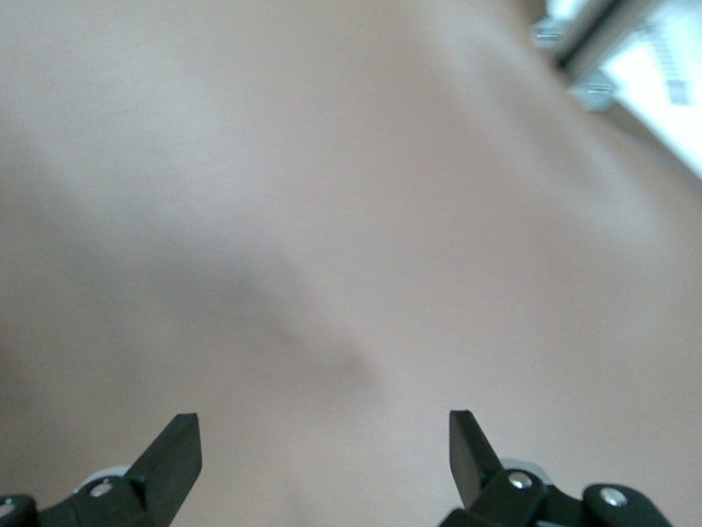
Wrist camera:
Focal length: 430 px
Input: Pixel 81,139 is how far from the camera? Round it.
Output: I'd say 11 inches.
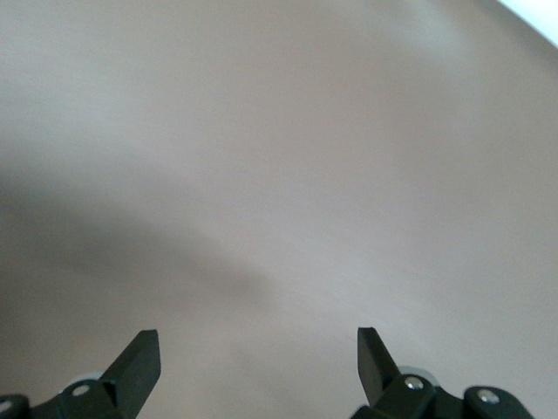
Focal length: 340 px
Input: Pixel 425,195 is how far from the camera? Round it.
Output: I'd say 11 inches.
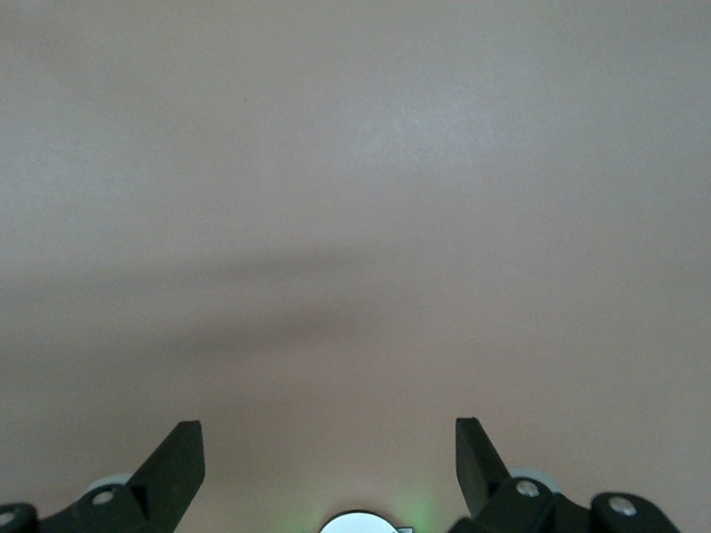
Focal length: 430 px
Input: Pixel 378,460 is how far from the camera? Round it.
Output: I'd say 27 inches.
